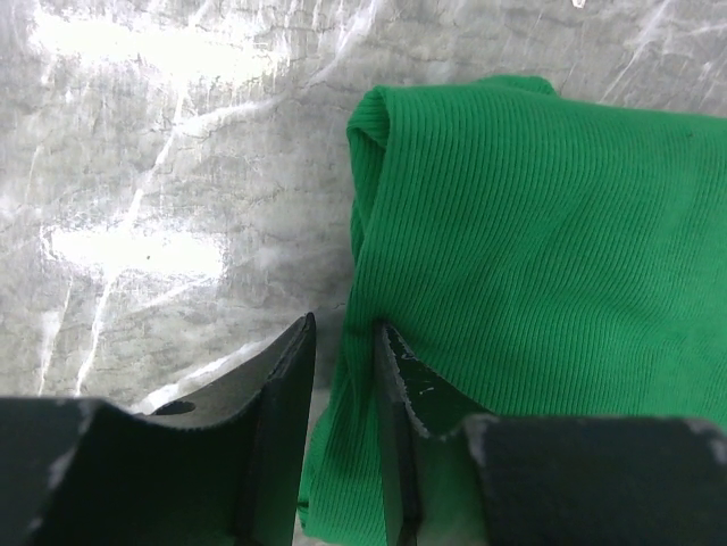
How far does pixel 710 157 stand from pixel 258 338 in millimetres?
154

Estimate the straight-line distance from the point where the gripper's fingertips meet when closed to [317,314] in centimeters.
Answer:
1.1

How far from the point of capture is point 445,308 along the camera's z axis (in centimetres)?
14.1

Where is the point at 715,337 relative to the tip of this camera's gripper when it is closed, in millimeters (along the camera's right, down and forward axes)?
(132, 4, 7)

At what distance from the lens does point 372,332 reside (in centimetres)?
14.1

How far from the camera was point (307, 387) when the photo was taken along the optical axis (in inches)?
5.12

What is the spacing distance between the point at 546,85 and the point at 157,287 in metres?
0.14

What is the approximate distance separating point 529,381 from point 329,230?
0.268 ft

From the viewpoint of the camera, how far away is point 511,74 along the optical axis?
0.435ft

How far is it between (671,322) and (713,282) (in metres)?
0.02

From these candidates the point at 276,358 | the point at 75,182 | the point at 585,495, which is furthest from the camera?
the point at 75,182

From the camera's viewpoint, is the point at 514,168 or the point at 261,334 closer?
the point at 514,168

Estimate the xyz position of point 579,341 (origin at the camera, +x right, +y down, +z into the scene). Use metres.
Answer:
(0.071, 0.021, 0.144)

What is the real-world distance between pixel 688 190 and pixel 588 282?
40 millimetres

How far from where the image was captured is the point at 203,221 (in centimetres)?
13.6

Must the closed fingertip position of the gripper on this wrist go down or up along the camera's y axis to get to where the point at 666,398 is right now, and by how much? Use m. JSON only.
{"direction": "down", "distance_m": 0.027}

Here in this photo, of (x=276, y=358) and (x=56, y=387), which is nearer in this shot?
(x=276, y=358)

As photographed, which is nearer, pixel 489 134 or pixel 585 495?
pixel 585 495

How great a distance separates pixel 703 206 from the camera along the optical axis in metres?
0.14

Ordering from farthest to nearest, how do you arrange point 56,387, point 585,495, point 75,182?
point 56,387 > point 75,182 > point 585,495

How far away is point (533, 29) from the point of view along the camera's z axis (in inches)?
5.08

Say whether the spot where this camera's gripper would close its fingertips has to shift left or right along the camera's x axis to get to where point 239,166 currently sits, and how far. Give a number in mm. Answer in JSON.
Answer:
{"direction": "left", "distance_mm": 31}

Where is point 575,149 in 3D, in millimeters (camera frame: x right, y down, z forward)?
(60, -36, 125)

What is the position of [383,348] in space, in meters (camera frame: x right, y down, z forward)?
(0.006, 0.019, 0.117)

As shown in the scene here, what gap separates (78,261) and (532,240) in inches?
5.47

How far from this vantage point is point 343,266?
0.482 ft

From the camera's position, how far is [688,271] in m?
0.14
